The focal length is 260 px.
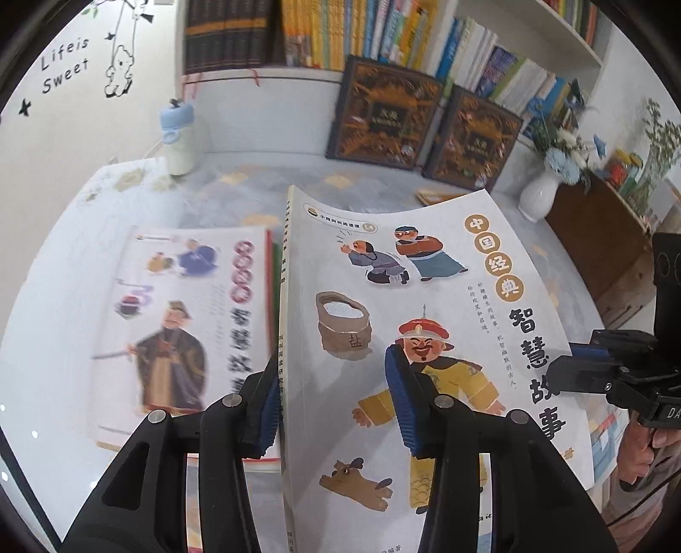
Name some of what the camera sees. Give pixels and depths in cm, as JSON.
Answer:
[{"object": "blue lid", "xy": [176, 116], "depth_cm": 31.5}, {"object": "thin white picture book", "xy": [408, 323], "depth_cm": 13.8}, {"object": "pale patterned table", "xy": [238, 187], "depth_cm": 40.4}]

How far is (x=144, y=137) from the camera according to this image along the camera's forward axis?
57.5cm

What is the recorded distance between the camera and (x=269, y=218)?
0.36 meters

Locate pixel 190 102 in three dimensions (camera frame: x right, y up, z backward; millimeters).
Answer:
(-291, 361, -361)

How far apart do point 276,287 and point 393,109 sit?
1.398 feet

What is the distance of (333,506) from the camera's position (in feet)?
0.27

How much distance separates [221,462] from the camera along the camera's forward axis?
0.05 meters

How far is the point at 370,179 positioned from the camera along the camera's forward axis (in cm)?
48.6

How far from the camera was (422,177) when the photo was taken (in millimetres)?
542

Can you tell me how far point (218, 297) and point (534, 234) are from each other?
0.69 meters

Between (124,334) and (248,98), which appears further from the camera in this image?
(248,98)

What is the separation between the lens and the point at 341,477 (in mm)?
89

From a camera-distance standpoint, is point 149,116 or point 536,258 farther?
point 149,116

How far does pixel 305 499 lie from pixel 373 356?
0.244 ft

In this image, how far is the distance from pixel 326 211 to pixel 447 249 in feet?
0.28

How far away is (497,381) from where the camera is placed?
11.3 centimetres

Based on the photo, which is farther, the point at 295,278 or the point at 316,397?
the point at 295,278

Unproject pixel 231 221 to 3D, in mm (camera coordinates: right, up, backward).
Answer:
(-151, 90, -343)
